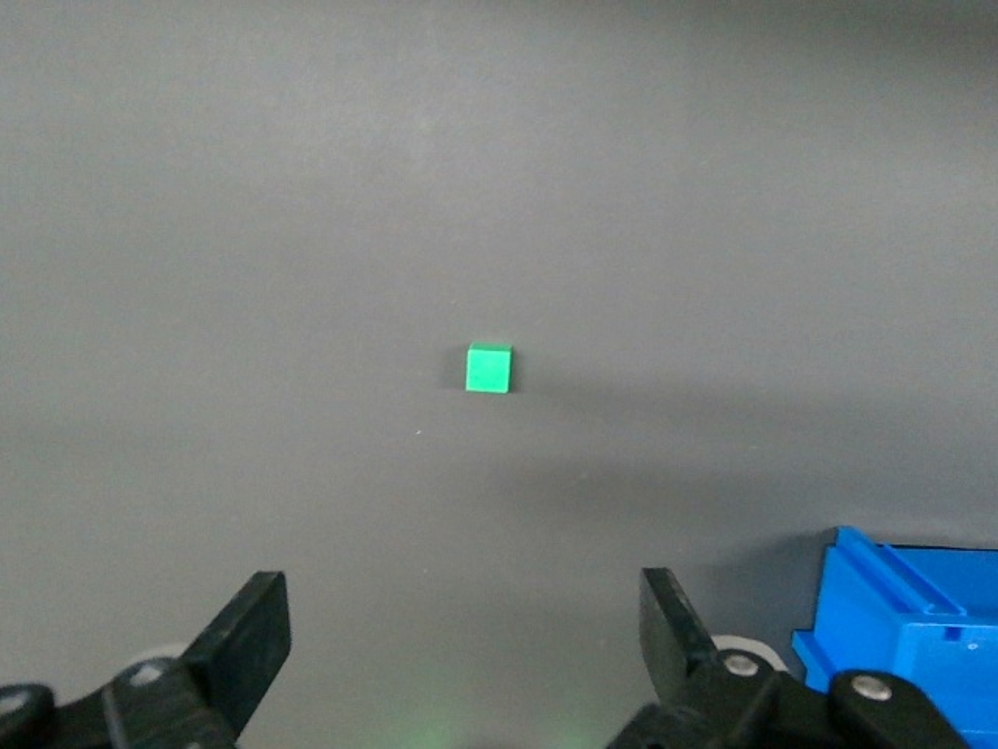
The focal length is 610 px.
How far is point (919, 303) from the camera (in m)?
0.518
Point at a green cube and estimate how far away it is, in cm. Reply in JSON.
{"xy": [490, 359], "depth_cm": 51.2}
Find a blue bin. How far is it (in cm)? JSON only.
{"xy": [906, 612], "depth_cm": 45.5}
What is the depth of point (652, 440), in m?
0.551
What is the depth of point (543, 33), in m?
0.473
